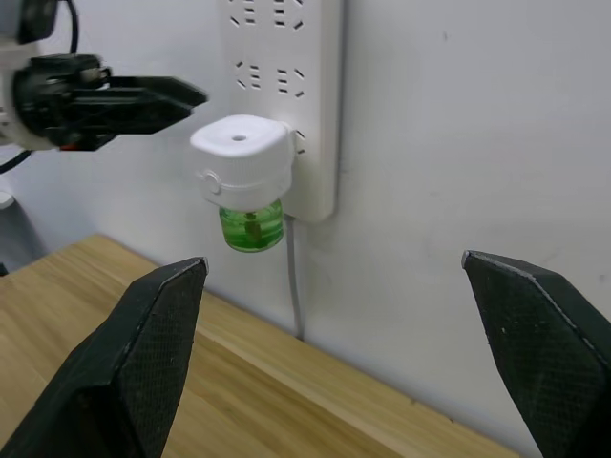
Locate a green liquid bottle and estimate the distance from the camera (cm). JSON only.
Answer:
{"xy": [251, 226], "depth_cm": 26.2}

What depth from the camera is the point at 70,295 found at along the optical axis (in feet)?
1.60

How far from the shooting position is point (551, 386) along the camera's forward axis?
6.8cm

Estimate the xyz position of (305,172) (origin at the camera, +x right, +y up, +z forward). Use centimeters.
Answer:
(0.1, 4.2, 28.7)

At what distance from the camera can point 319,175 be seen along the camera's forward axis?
27.9 cm

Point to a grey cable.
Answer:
(294, 285)

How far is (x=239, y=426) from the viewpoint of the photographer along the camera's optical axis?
13.19 inches

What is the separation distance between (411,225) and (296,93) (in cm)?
13.1

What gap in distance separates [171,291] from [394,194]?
0.23 m

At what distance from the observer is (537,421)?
0.235 feet

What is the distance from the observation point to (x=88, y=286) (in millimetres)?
502

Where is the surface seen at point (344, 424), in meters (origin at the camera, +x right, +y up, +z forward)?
(0.036, -0.178, 0.336)

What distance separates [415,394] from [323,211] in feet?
0.76

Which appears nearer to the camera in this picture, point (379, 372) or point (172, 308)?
point (172, 308)

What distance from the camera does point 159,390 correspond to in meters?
0.07

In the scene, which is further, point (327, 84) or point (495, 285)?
point (327, 84)

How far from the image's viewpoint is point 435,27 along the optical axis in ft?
0.71

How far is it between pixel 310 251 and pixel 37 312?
35.8 cm
